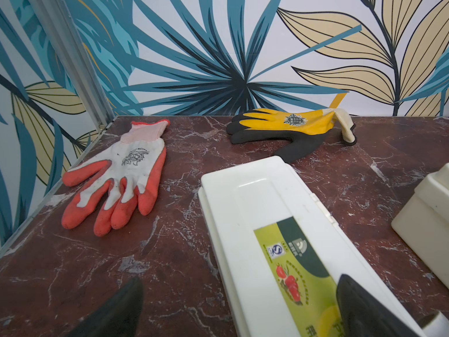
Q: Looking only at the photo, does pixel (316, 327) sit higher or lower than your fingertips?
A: Lower
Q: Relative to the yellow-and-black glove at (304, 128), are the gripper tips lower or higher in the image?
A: Lower
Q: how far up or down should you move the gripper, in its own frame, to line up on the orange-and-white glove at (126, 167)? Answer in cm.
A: Down by 3.2 cm
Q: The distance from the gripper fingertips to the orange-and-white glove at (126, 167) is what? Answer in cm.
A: 25.4 cm
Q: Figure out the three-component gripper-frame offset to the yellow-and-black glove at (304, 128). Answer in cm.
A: Right by 10.6 cm, up by 0.6 cm and forward by 25.0 cm
